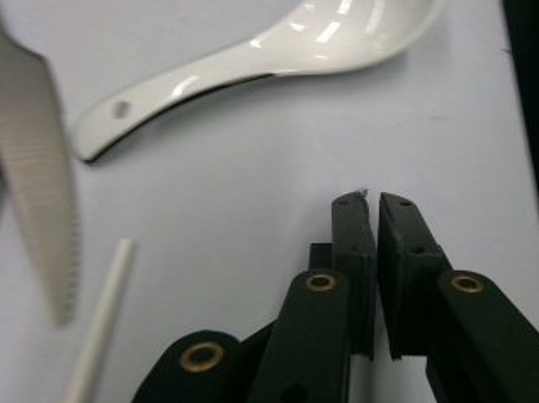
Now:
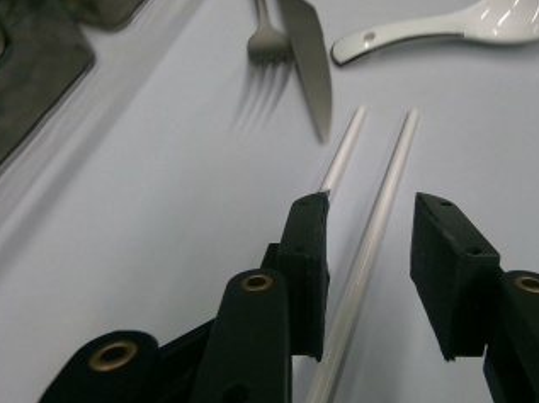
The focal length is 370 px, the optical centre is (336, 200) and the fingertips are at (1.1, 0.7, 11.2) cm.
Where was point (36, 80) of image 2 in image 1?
out of view
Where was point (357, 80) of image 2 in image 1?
[122, 182]
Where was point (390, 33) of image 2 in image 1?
[156, 95]
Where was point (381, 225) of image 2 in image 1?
out of view
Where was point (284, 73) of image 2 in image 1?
out of view
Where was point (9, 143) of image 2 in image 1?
out of view
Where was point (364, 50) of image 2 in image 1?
[125, 129]
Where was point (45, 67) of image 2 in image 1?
out of view
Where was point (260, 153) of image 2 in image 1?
out of view
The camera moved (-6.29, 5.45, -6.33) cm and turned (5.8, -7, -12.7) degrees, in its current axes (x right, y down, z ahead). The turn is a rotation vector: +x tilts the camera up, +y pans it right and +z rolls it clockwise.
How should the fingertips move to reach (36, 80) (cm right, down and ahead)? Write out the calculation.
In image 1: out of view, so can't triangulate
Depth by eye: about 16.2 cm
Right of the camera: about -13.3 cm
Down from the camera: about -5.3 cm
From the fingertips = (right, down, depth) - fingertips = (-13.3, -5.3, 16.2) - (1.1, 0.7, 11.2) = (-14.4, -6.0, 5.0) cm
Between the fingers? no
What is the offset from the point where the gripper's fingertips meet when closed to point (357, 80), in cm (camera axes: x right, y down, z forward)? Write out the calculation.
In image 1: (122, 182)
Lens distortion: small
Without the rotation = (122, 182) rotated by (-5.8, 7, 12.7) degrees = (184, 180)
Parallax in x = 184 - 357 = -173 px
Pixels from centre = 184 - 336 = -152 px
Depth = (focal length * move right - pixels from centre * move ahead) / parallax = (370 * (-6.29) - (-152) * (-6.33)) / (-173) = (-2327.3 - 962.16) / (-173) = -3289.46 / (-173) = 19.0 cm
Right of the camera = (x - centre x) * depth / focal length = (357 - 336) * 19.0 / 370 = 1.1 cm
Down from the camera = (y - centre y) * depth / focal length = (80 - 200) * 19.0 / 370 = -6.2 cm
From the fingertips = (right, down, depth) - fingertips = (1.1, -6.2, 19.0) - (1.1, 0.7, 11.2) = (0.0, -6.9, 7.8) cm
Between the fingers? no
